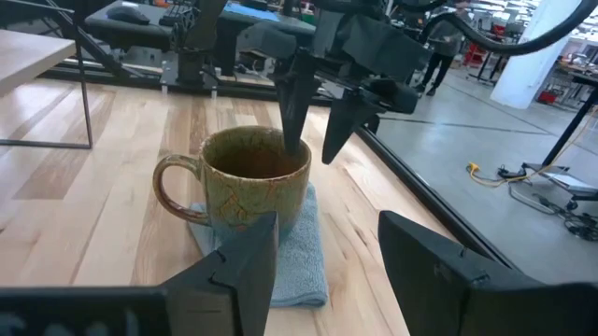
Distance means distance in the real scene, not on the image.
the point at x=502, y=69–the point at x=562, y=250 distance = 4.77 m
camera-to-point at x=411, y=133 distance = 3.54 m
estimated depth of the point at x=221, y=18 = 0.98 m
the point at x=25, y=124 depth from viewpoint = 0.45 m
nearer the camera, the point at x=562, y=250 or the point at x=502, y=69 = the point at x=562, y=250
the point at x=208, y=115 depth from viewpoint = 0.62 m
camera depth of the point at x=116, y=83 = 0.66 m
